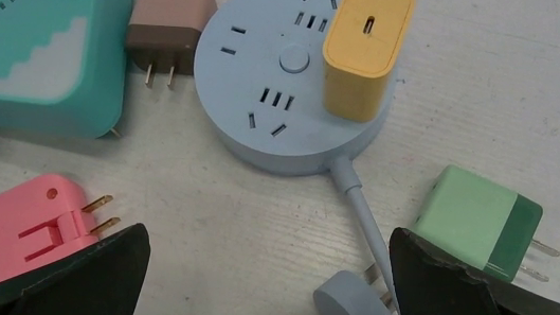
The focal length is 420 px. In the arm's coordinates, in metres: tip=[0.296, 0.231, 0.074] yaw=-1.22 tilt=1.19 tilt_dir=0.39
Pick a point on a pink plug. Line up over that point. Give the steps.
Pink plug: at (36, 223)
Spot straight below the gripper: (283, 260)
Gap right in the image ≈ -0.121 m
Gap up in the image ≈ 0.016 m
Image right, in the arm's axes = (cos(yaw), sin(yaw)) = (cos(-1.22), sin(-1.22)) = (0.344, -0.939)
Image up, in the arm's axes = (-sin(yaw), cos(yaw)) = (0.939, 0.344)
Move = gap right × image right + gap up × image up = -0.121 × (0.344, -0.939) + 0.016 × (0.939, 0.344) = (-0.027, 0.119) m
New position = tip + move = (0.296, 0.231) + (-0.027, 0.119) = (0.269, 0.350) m
Distance to move = √((-0.027)² + 0.119²) = 0.122 m
Lined up before the move (within 0.02 m)? 0.122 ≥ 0.02, so no
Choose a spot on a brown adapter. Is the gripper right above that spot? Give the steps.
Brown adapter: at (173, 11)
Spot straight below the gripper: (283, 260)
Gap right in the image ≈ -0.056 m
Gap up in the image ≈ 0.125 m
Image right, in the arm's axes = (cos(yaw), sin(yaw)) = (cos(-1.22), sin(-1.22)) = (0.344, -0.939)
Image up, in the arm's axes = (-sin(yaw), cos(yaw)) = (0.939, 0.344)
Move = gap right × image right + gap up × image up = -0.056 × (0.344, -0.939) + 0.125 × (0.939, 0.344) = (0.098, 0.096) m
New position = tip + move = (0.296, 0.231) + (0.098, 0.096) = (0.394, 0.327) m
Distance to move = √(0.098² + 0.096²) = 0.137 m
Lined up (within 0.02 m)? 0.137 ≥ 0.02, so no
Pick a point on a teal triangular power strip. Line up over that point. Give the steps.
Teal triangular power strip: at (36, 60)
Spot straight below the gripper: (283, 260)
Gap right in the image ≈ -0.113 m
Gap up in the image ≈ 0.086 m
Image right, in the arm's axes = (cos(yaw), sin(yaw)) = (cos(-1.22), sin(-1.22)) = (0.344, -0.939)
Image up, in the arm's axes = (-sin(yaw), cos(yaw)) = (0.939, 0.344)
Move = gap right × image right + gap up × image up = -0.113 × (0.344, -0.939) + 0.086 × (0.939, 0.344) = (0.042, 0.136) m
New position = tip + move = (0.296, 0.231) + (0.042, 0.136) = (0.338, 0.367) m
Distance to move = √(0.042² + 0.136²) = 0.142 m
Lined up before the move (within 0.02 m)? 0.142 ≥ 0.02, so no
